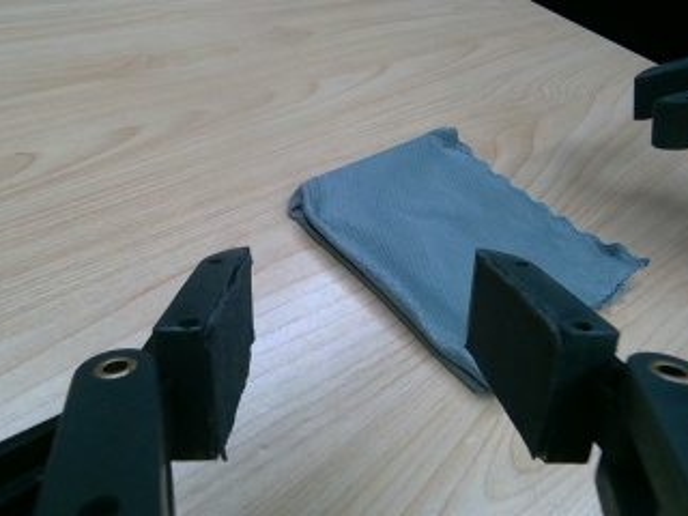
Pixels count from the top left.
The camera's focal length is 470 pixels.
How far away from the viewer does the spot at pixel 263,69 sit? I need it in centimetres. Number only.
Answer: 29.8
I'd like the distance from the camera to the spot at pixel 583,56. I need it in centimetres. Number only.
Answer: 43.1
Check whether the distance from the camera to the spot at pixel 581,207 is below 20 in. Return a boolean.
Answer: true
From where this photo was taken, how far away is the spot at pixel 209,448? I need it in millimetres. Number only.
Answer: 74
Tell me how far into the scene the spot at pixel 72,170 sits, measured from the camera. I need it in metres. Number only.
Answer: 0.203
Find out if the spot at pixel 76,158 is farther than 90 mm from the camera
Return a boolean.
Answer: true
